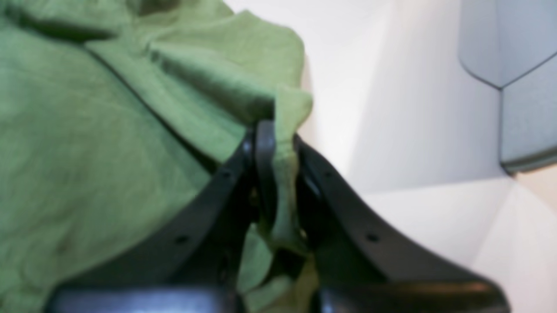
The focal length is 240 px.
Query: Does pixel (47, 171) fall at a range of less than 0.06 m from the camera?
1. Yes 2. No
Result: 2
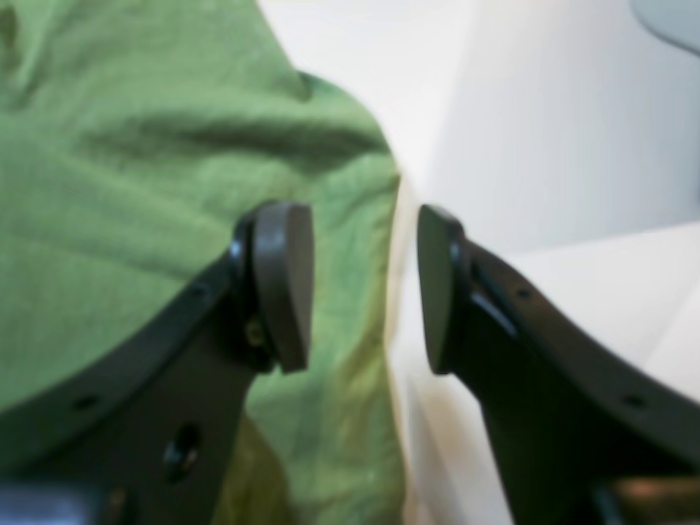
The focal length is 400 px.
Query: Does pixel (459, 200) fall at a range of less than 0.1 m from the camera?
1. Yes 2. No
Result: 2
